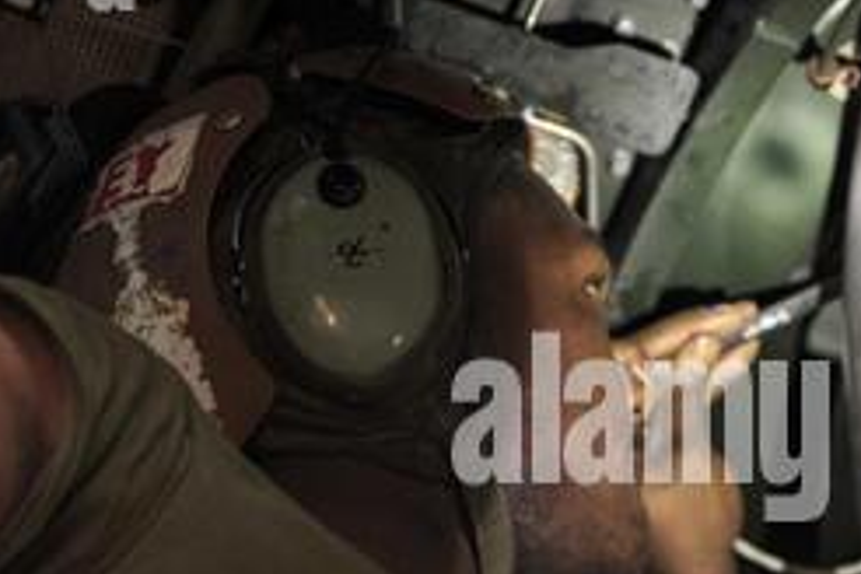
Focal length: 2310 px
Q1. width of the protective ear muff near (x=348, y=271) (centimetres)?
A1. Around 9.2 centimetres, I'd say.

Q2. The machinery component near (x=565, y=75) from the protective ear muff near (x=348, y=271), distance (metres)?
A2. Just about 0.210 metres.

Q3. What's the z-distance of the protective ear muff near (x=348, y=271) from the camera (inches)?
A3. 36.3 inches from the camera.

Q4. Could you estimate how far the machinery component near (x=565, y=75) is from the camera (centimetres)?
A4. Looks like 108.3 centimetres.

